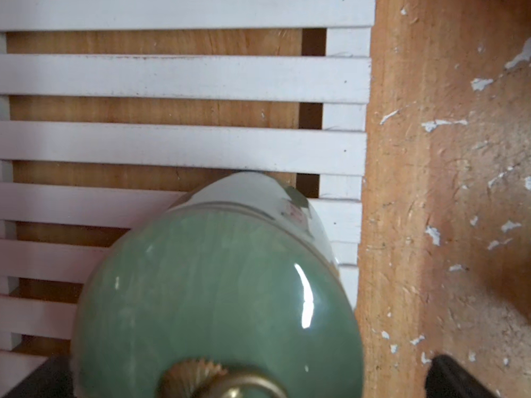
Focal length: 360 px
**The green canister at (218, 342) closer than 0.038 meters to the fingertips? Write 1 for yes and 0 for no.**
1

